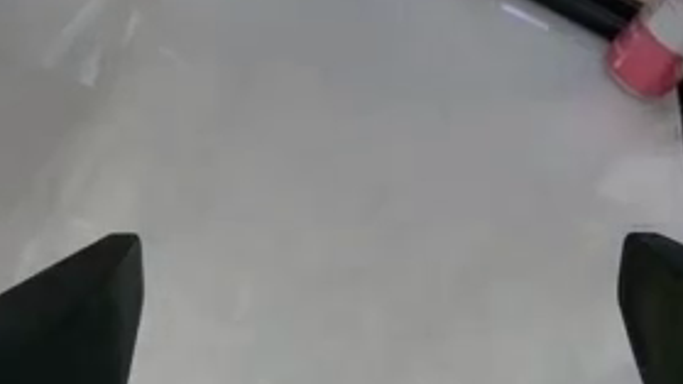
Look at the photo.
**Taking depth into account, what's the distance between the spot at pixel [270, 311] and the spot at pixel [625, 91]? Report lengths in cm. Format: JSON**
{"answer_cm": 42.8}

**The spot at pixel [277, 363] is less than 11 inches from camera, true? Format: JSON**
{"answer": false}

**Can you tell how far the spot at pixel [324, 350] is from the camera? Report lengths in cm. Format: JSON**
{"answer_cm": 42.8}

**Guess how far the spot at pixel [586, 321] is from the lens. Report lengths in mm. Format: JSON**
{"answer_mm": 520}

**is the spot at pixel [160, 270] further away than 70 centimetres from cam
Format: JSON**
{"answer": false}

